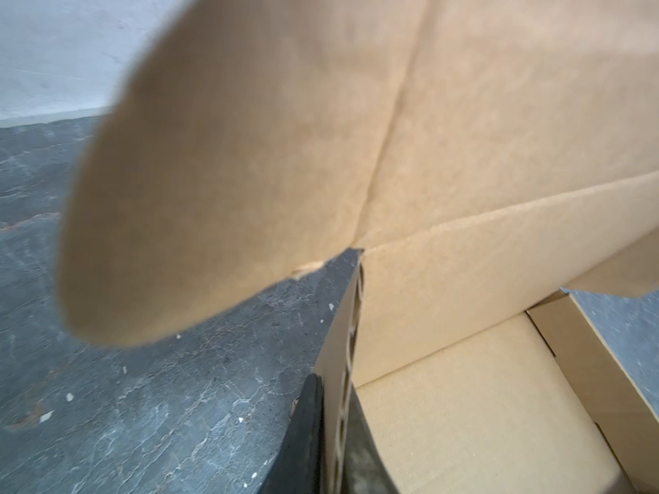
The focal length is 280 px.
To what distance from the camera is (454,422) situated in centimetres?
25.2

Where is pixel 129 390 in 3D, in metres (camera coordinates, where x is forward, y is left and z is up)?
(0.208, 0.147, -0.099)

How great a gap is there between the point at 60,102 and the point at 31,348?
0.251 metres

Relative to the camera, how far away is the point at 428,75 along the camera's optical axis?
39 mm

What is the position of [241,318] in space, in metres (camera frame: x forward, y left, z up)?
(0.249, 0.078, -0.058)

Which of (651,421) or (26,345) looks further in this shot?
(651,421)

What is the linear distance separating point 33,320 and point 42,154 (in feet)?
0.524

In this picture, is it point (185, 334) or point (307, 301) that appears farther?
point (307, 301)

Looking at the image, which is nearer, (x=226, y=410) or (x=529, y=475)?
(x=226, y=410)

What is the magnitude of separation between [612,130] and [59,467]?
0.309 meters

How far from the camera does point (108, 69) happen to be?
0.992 ft

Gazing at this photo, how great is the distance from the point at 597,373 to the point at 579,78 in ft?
1.059

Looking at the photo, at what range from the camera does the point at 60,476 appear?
181 mm

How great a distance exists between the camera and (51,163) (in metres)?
0.266

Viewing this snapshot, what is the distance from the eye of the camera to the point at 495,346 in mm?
290

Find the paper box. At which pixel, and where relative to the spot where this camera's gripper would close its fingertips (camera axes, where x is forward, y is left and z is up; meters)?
[467,128], offset (-0.049, -0.025, 0.066)

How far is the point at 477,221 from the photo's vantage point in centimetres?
7.1

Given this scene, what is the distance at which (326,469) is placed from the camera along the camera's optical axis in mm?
62
